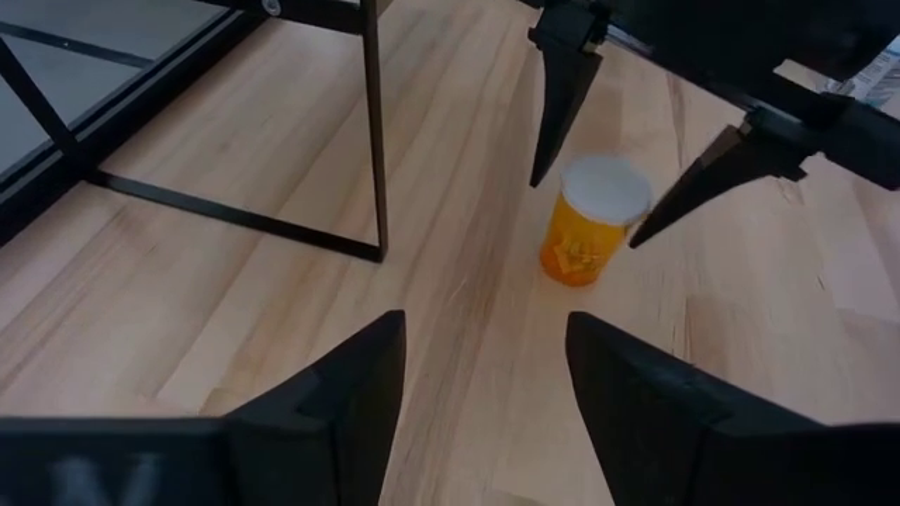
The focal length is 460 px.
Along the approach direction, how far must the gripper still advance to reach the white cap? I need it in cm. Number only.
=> 13.0
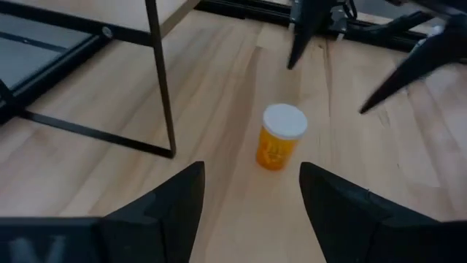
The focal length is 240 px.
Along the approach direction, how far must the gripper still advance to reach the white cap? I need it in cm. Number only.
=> 13.1
